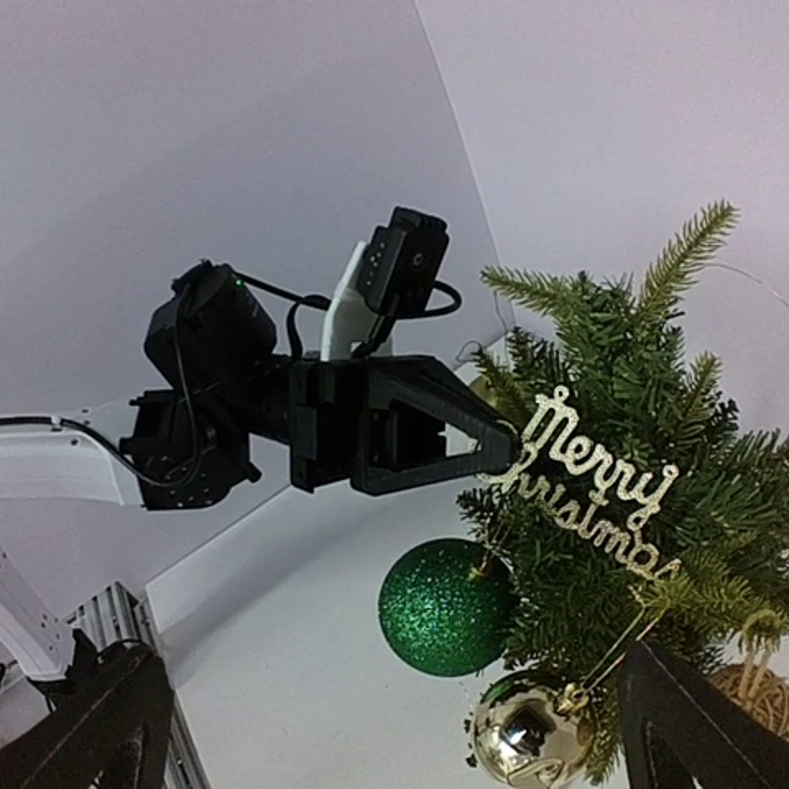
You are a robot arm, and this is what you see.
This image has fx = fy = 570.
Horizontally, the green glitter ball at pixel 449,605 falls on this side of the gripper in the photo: right
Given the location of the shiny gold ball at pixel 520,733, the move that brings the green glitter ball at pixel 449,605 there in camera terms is 3 centimetres right, 4 centimetres down and 6 centimetres back.
